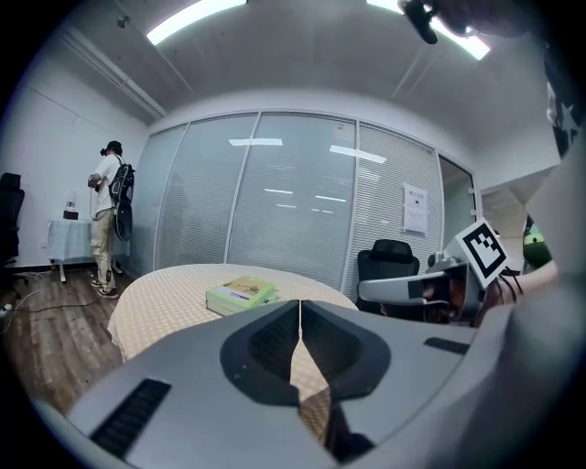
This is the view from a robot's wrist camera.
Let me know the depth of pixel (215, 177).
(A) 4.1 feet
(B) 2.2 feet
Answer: A
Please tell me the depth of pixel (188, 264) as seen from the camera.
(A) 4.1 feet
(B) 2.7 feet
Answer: A
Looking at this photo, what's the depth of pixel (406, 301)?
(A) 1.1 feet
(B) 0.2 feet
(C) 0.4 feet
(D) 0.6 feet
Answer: C
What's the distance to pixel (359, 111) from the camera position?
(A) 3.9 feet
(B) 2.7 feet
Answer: A
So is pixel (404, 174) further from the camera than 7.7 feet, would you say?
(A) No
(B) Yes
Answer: A
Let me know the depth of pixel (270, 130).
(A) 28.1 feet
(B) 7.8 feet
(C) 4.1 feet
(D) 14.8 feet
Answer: C
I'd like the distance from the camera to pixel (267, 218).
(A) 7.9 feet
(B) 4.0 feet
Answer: B
